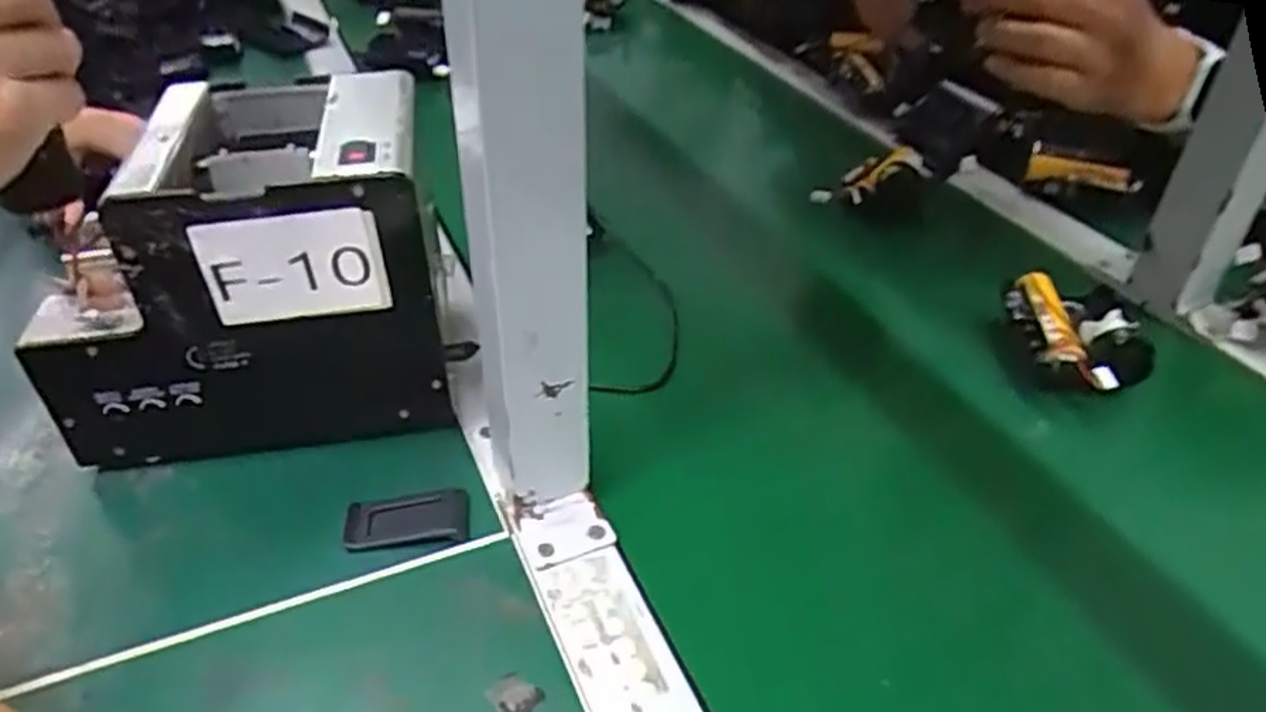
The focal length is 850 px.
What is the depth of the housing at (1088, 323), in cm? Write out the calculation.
Edge pixels: (1005, 285), (1150, 373)
True span ≈ 10.1 cm
Span in pixels = sqrt((1150 - 1005)^2 + (373 - 285)^2) = 170 px
Depth = focal length * true span / span in pixels = 850 * 10.1 / 170 = 50.5 cm
